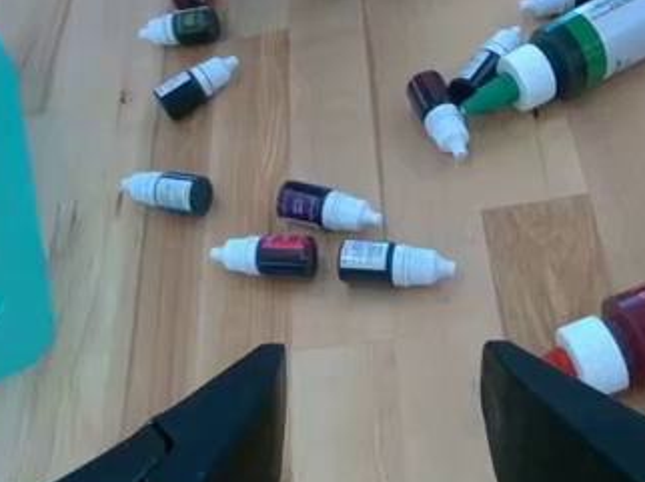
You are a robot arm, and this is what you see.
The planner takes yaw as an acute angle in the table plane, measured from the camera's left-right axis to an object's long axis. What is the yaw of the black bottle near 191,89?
32 deg.
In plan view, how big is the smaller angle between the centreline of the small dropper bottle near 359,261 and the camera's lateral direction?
11 deg.
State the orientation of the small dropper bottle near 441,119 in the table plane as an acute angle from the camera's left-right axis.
73 deg.
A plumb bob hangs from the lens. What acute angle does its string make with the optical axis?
34 deg.
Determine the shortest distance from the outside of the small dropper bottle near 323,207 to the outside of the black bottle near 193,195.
3.9cm.
